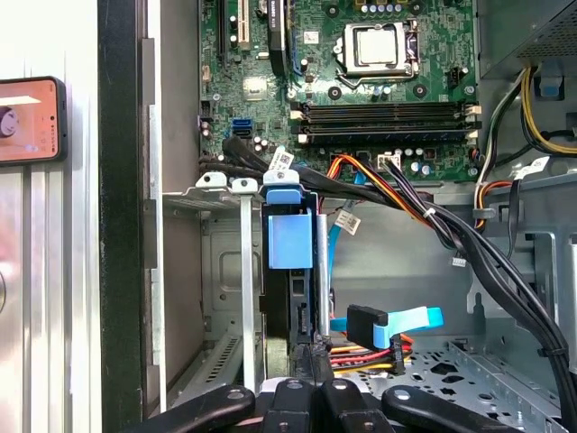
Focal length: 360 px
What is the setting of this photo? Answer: Inside an open computer case
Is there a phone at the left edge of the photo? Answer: Yes, there is.
What distance is the surface at <362, 296> from the camera at? Answer: about 12.9 inches
Checking: how far is the surface at <83, 65> from the spot located at <290, 242>? Answer: about 11.9 inches
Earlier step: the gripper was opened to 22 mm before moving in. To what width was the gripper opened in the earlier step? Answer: 22 mm
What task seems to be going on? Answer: A gripper seems to be working on parts inside an open desktop computer.
